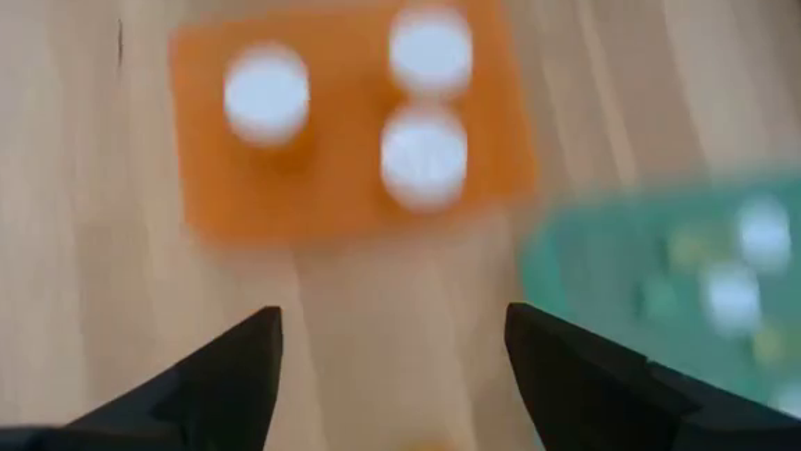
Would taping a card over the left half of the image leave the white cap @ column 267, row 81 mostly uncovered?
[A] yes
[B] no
[B] no
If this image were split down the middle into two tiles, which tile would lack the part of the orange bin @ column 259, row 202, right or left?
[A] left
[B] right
[B] right
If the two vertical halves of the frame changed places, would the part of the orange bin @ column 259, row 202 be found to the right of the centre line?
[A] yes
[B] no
[A] yes
